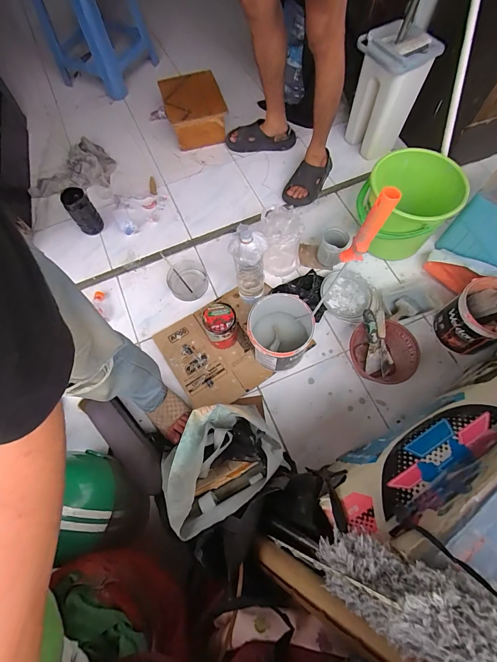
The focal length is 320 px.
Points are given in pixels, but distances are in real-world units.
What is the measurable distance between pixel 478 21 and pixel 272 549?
4.967 feet

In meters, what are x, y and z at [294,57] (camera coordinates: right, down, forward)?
(0.189, -1.124, 1.320)

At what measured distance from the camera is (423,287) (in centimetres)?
111.5

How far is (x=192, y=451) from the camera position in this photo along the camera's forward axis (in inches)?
28.08

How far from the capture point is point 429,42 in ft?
3.553

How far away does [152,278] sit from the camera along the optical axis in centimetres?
114.7

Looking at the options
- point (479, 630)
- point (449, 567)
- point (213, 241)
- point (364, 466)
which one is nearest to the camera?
point (479, 630)

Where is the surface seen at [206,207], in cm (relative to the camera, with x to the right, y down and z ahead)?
(-16.2, -47.0, 122.7)

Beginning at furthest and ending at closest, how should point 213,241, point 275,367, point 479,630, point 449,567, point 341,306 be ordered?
point 213,241 → point 341,306 → point 275,367 → point 449,567 → point 479,630

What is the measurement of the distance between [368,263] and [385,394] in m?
0.482

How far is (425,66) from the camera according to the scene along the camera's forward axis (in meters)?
1.088

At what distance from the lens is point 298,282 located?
1.093 meters

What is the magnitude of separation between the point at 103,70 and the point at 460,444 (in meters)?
2.039

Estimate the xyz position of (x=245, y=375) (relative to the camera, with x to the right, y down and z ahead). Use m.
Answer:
(-0.009, 0.138, 1.002)

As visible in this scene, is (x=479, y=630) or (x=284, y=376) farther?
(x=284, y=376)

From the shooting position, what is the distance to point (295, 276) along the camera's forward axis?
1.137m

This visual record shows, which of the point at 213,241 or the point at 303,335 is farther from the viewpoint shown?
the point at 213,241

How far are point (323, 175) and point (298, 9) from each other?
23.03 inches

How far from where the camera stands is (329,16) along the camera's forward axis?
2.728 ft

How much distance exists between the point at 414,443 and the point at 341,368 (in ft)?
1.347

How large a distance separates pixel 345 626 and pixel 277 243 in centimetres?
89.9

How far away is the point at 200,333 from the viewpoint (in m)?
1.054

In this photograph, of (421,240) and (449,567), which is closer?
(449,567)
